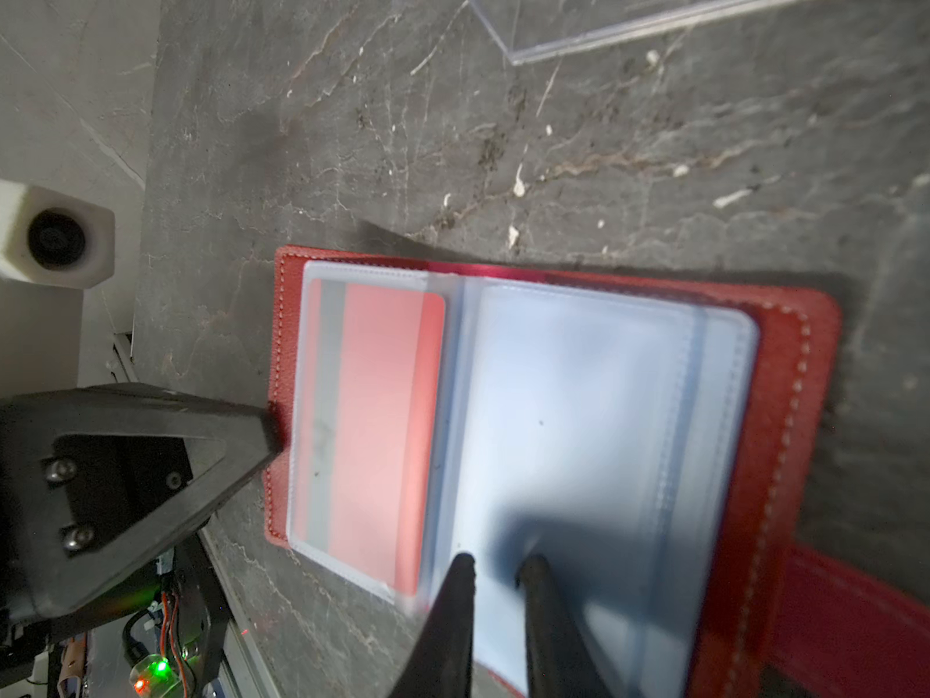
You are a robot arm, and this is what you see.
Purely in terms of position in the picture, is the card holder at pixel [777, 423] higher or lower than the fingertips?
higher
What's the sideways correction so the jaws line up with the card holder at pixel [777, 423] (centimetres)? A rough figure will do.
5 centimetres to the right
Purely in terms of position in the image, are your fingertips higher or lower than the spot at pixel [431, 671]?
higher
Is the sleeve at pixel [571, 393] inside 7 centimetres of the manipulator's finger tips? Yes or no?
yes
